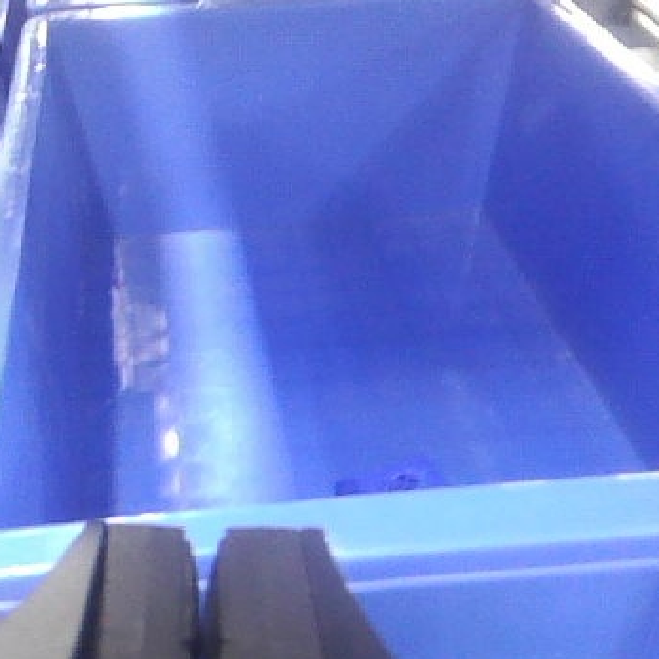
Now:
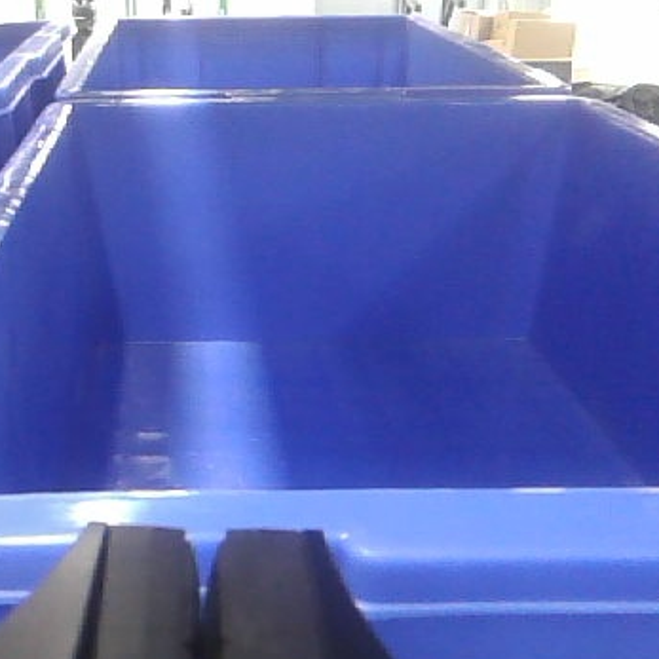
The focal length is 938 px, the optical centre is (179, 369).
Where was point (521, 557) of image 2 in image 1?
[448, 547]
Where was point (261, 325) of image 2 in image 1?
[239, 214]
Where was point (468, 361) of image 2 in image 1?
[427, 237]
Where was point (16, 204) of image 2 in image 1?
[25, 182]
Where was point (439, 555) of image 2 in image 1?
[392, 550]
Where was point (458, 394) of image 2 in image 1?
[418, 274]
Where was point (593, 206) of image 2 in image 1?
[539, 96]
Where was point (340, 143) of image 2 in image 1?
[306, 41]
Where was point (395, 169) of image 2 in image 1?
[358, 63]
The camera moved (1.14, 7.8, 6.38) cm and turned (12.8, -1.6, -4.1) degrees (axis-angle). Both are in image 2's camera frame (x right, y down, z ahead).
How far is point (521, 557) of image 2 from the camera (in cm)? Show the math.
Match in image 1: (448, 547)
Lens distortion: small
Without the rotation = (448, 547) rotated by (-12.8, 1.6, 4.1) degrees = (475, 802)
Shift in y = 802 - 557 = 245 px
Pixels from centre = 802 - 369 = 433 px
Depth = (focal length * move down - pixels from centre * move ahead) / shift = (938 * 7.8 - 433 * 6.38) / 245 = (7316.4 - 2762.54) / 245 = 4553.86 / 245 = 18.6 cm
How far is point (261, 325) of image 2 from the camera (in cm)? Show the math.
Match in image 1: (239, 214)
Lens distortion: small
Without the rotation = (239, 214) rotated by (-12.8, 1.6, 4.1) degrees = (268, 430)
Shift in y = 430 - 325 = 105 px
Pixels from centre = 430 - 369 = 61 px
Depth = (focal length * move down - pixels from centre * move ahead) / shift = (938 * 7.8 - 61 * 6.38) / 105 = (7316.4 - 389.18) / 105 = 6927.22 / 105 = 66.0 cm
